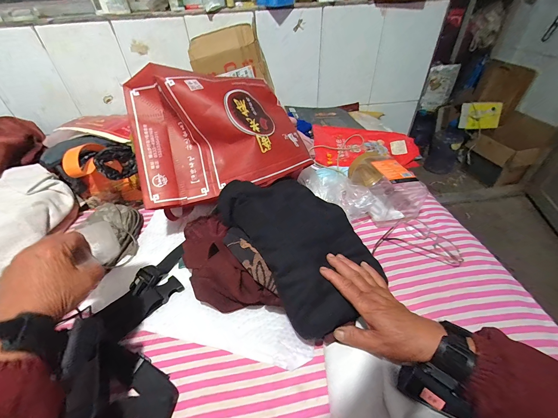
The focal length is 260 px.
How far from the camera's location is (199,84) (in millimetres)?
449

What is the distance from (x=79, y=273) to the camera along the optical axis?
29.3 cm

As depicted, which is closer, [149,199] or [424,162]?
[149,199]

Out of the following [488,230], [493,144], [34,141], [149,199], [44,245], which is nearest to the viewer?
[44,245]

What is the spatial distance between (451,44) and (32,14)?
2.023 metres

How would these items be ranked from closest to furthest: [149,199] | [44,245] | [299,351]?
[44,245], [299,351], [149,199]

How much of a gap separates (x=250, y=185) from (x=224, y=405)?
0.326 m

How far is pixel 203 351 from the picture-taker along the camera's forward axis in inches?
15.02

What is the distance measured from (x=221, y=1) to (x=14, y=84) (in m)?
0.674

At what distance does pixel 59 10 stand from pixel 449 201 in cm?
185.2

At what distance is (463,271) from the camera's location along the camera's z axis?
44.9 cm

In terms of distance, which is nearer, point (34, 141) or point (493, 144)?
point (34, 141)

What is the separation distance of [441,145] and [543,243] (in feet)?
2.601

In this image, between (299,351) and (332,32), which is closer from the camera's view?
(299,351)

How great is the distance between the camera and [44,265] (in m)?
0.271

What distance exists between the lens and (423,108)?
172.4 centimetres

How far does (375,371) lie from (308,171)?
408 millimetres

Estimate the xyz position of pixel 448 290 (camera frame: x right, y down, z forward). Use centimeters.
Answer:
(29.4, 14.1, 44.3)

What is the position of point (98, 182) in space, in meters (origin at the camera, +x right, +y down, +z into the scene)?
(-0.421, -0.062, 0.597)

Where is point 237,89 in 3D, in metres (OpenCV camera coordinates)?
(-0.081, -0.232, 0.496)

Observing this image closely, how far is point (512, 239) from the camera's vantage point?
3.830 feet

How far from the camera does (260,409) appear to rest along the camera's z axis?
334 mm

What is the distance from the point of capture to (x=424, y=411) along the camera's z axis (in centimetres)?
29.7
